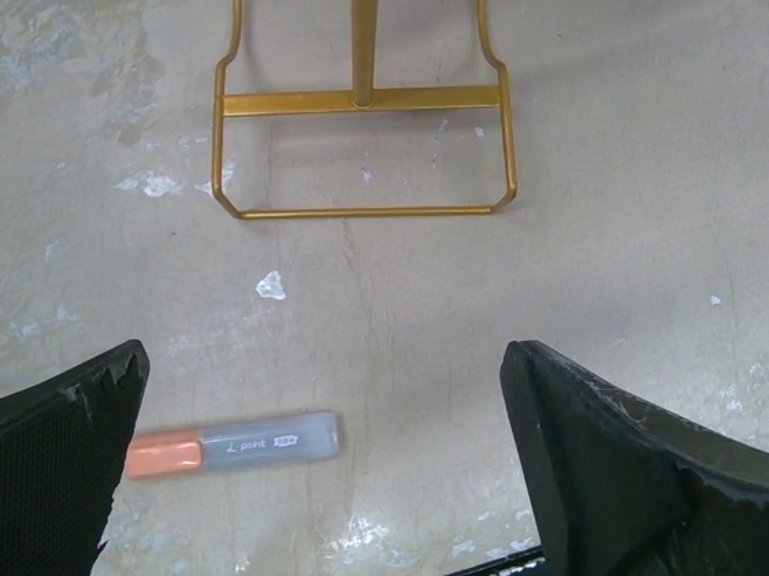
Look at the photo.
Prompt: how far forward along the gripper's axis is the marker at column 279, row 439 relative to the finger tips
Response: 0.057 metres.

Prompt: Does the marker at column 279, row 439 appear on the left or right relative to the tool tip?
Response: Left.

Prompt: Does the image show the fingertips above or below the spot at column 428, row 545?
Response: Above.

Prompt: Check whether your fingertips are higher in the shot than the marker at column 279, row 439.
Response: Yes.

